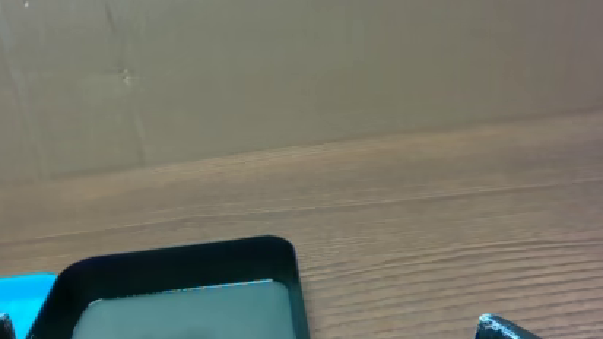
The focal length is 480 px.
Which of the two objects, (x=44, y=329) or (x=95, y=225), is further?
(x=95, y=225)

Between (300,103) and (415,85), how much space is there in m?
0.148

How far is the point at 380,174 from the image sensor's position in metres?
0.547

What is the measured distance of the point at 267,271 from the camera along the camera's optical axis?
383 mm

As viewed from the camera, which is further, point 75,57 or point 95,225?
point 75,57

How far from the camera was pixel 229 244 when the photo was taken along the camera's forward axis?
0.372m

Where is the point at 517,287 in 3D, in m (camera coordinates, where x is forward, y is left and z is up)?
(0.372, -0.157, -0.087)

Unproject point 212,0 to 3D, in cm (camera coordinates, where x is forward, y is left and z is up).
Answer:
(55.6, 10.7, 20.2)

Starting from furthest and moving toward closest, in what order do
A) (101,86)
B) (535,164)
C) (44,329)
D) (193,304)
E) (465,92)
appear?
1. (465,92)
2. (101,86)
3. (535,164)
4. (193,304)
5. (44,329)

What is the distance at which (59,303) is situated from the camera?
0.341 metres

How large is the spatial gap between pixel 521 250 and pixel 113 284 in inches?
13.18

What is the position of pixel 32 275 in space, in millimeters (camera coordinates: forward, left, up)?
(386, 234, -93)

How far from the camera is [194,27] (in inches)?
22.25

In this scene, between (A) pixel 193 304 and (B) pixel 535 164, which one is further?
(B) pixel 535 164

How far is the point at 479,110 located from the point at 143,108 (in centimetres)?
44.0

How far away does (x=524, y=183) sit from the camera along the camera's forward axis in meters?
0.503

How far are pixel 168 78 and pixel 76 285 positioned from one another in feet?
1.018

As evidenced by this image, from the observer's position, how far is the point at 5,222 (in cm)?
51.6

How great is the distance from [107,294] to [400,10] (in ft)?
1.496

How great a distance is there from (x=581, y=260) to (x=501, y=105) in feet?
0.999

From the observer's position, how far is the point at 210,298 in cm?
37.2

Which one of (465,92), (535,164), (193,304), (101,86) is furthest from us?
(465,92)

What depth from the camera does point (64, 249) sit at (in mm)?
460
